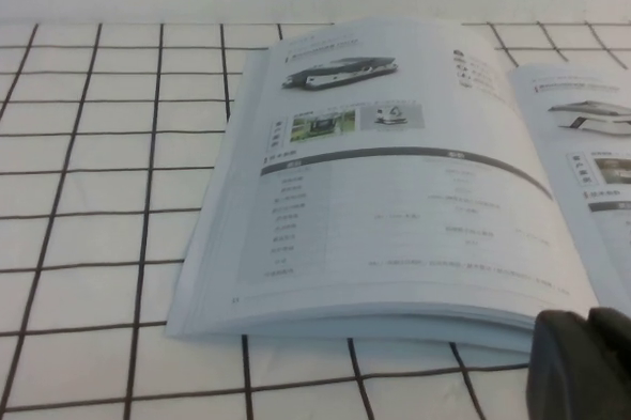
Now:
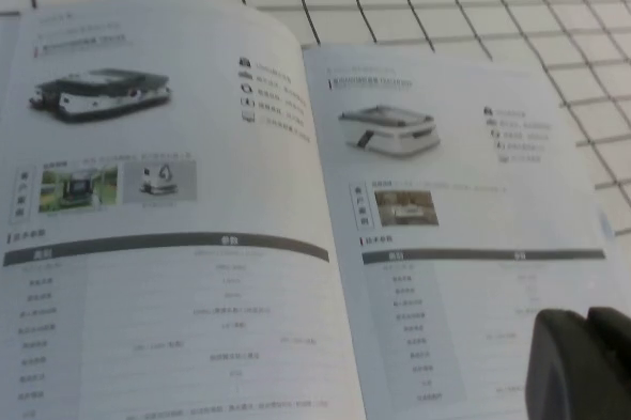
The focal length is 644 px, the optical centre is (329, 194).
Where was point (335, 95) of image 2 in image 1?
[542, 96]
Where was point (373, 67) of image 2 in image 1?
[578, 78]
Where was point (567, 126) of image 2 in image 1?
out of view
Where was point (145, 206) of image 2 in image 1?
[380, 131]
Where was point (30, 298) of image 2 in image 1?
[284, 185]
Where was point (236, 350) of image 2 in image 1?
[470, 228]
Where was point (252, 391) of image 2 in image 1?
[489, 259]
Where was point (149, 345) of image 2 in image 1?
[388, 216]
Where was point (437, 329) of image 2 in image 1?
out of view
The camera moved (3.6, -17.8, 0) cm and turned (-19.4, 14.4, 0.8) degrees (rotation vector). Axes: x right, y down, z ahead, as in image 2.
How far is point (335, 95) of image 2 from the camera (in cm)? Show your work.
Match in image 1: (542, 96)
Lens distortion: small
Without the rotation = (542, 96) rotated by (19.4, -14.4, -0.8) degrees = (383, -140)
Disparity in y = -140 - 95 = -235 px
Pixels from centre = -140 - 194 = -334 px
Depth = (focal length * move down - pixels from centre * move ahead) / disparity = (644 * (-17.8) - (-334) * 0) / (-235) = (-11463.2 - 0) / (-235) = -11463.2 / (-235) = 48.8 cm
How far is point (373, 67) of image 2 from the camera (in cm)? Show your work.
Match in image 1: (578, 78)
Lens distortion: small
Without the rotation = (578, 78) rotated by (19.4, -14.4, -0.8) degrees = (420, -159)
Disparity in y = -159 - 67 = -226 px
Pixels from centre = -159 - 194 = -353 px
Depth = (focal length * move down - pixels from centre * move ahead) / disparity = (644 * (-17.8) - (-353) * 0) / (-226) = (-11463.2 - 0) / (-226) = -11463.2 / (-226) = 50.7 cm
